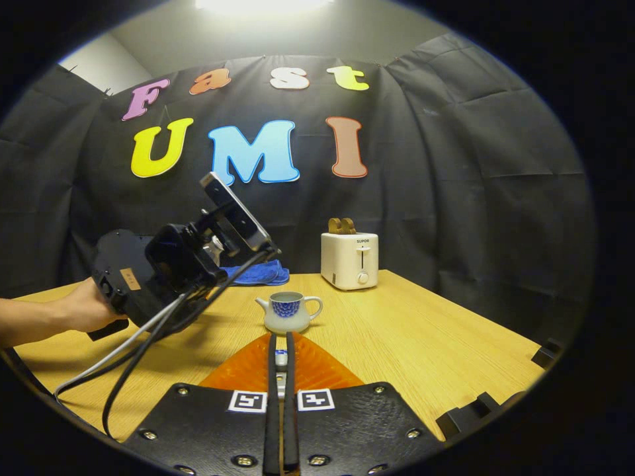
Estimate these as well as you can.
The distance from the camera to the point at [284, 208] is 749 mm.
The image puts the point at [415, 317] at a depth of 348 mm.
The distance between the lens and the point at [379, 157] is 817 mm.
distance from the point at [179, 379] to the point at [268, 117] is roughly 959 mm
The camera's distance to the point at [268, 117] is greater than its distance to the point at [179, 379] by 579 mm.
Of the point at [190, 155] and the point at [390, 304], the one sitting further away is the point at [190, 155].
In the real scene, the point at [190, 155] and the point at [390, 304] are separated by 884 mm, point to point.
